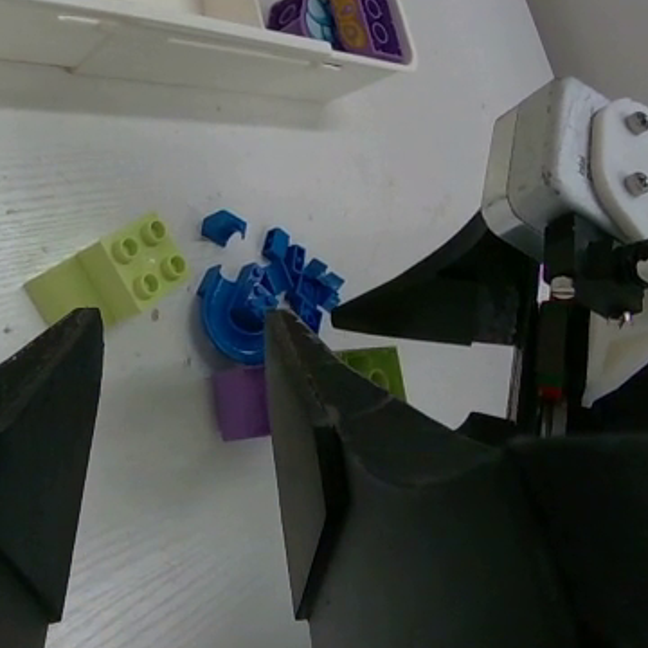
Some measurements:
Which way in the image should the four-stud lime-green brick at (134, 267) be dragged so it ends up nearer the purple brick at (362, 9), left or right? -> right
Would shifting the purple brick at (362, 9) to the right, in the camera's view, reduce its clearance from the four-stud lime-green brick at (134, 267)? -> no
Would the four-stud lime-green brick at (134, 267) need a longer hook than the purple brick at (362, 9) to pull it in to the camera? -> no
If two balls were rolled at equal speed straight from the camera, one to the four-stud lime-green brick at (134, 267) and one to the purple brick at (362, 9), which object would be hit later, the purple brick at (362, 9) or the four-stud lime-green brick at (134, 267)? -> the purple brick
